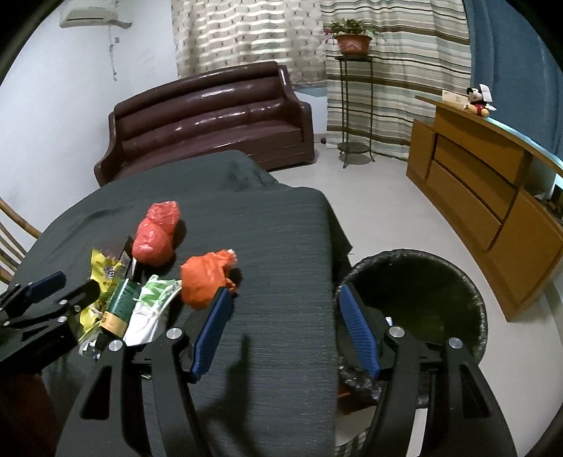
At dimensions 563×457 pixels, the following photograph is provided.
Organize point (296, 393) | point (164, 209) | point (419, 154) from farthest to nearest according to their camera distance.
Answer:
1. point (419, 154)
2. point (164, 209)
3. point (296, 393)

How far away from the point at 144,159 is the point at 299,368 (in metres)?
1.996

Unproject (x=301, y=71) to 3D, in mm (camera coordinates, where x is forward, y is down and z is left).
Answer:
(1661, -1626, -167)

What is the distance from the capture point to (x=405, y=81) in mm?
1214

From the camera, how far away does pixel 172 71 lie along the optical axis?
1588 mm

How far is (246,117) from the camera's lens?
172.6 centimetres

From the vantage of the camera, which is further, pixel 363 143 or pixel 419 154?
pixel 363 143

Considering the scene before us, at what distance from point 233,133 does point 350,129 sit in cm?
106.8

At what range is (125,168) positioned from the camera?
4.684 ft

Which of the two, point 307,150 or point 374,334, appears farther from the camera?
point 307,150

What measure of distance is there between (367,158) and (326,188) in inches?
25.01

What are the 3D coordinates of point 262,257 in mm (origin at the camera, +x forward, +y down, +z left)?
(199, 18, 20)

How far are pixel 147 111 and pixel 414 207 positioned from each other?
238.0cm

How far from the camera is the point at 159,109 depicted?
4.984 feet

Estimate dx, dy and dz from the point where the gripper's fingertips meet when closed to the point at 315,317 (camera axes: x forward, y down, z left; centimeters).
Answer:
(1.9, 2.1, -2.1)

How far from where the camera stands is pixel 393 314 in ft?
1.128

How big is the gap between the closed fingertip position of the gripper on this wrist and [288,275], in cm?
5.1

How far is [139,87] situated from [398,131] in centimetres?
275.8

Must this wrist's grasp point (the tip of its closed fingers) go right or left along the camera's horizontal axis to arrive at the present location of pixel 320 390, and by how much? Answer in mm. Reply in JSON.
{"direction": "right", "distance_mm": 20}

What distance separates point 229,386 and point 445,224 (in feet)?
4.500

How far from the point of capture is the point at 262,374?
119 millimetres

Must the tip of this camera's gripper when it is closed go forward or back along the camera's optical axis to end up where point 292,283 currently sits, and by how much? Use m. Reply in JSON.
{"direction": "forward", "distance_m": 0.043}

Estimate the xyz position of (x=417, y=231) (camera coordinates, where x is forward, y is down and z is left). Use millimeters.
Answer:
(1032, -33, -734)

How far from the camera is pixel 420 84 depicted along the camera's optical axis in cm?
113.5

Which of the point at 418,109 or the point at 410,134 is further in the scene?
the point at 410,134

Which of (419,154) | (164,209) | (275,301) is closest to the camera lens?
(275,301)

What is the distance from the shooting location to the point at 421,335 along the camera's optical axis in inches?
11.46
